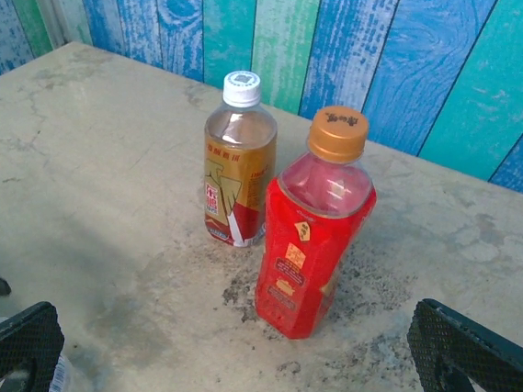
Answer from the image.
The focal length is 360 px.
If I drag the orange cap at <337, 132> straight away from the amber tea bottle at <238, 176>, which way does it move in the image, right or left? right
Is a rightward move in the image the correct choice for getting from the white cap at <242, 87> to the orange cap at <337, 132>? yes
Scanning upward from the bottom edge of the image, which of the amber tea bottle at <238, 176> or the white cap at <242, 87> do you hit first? the amber tea bottle
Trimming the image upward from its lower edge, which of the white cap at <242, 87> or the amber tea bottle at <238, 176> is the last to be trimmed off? the white cap
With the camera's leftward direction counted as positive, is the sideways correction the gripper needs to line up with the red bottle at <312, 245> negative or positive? negative
